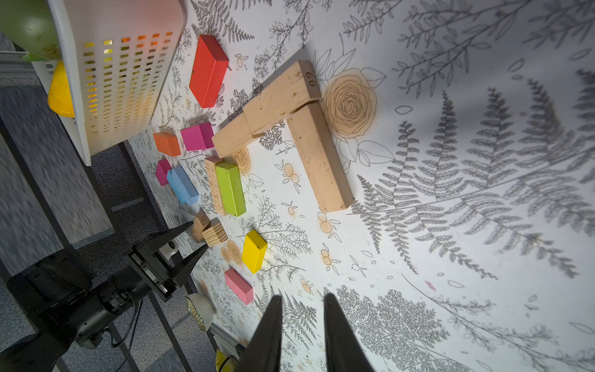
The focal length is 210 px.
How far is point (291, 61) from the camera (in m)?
0.160
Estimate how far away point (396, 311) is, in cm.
17.5
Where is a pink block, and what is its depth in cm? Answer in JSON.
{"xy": [236, 283], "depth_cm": 35.2}
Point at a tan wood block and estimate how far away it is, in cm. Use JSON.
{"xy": [306, 123], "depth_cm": 15.2}
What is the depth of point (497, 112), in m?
0.099
